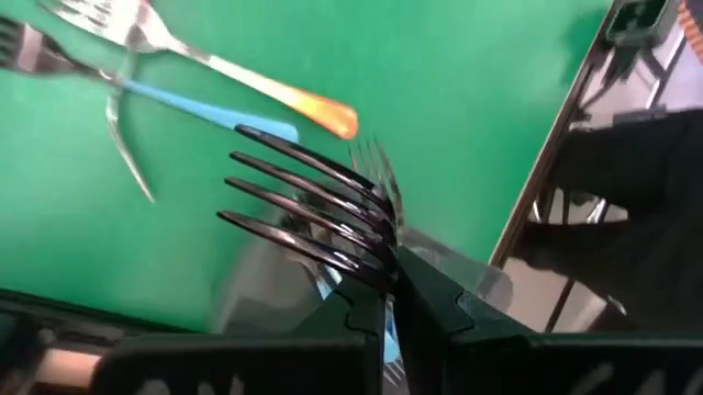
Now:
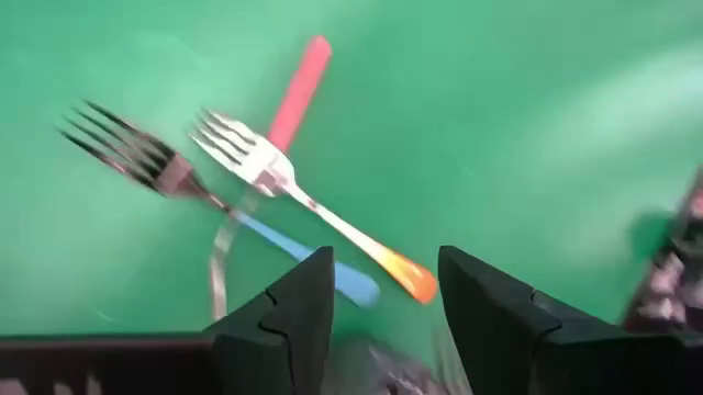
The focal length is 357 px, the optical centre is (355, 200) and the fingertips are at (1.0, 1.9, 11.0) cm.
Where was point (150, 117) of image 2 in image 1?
out of view
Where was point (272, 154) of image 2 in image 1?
[136, 6]
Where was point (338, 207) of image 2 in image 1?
[233, 56]
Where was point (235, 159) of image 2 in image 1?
[99, 22]
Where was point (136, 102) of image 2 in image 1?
out of view
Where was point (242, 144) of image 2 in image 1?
[101, 3]
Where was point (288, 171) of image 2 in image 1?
[159, 23]
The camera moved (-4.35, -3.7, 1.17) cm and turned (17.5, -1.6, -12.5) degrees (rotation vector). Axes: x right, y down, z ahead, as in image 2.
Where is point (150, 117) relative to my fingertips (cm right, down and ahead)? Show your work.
Same point in image 1: out of view, so can't triangulate
Depth by eye ≈ 20.1 cm
Right of the camera = (x − centre x) × depth / focal length = (150 − 355) × 20.1 / 357 = -11.5 cm
Down from the camera = (y − centre y) × depth / focal length = (117 − 200) × 20.1 / 357 = -4.7 cm
From the fingertips = (right, down, depth) − fingertips = (-11.5, -4.7, 20.1) − (1.0, 1.9, 11.0) = (-12.5, -6.6, 9.1) cm
Is that point where the fingertips would close? no
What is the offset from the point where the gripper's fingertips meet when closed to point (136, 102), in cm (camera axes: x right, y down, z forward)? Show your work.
Same point in image 1: out of view, so can't triangulate
Depth by eye ≈ 19.9 cm
Right of the camera = (x − centre x) × depth / focal length = (136 − 355) × 19.9 / 357 = -12.2 cm
Down from the camera = (y − centre y) × depth / focal length = (102 − 200) × 19.9 / 357 = -5.5 cm
From the fingertips = (right, down, depth) − fingertips = (-12.2, -5.5, 19.9) − (1.0, 1.9, 11.0) = (-13.2, -7.4, 8.9) cm
Is that point where the fingertips would close? no
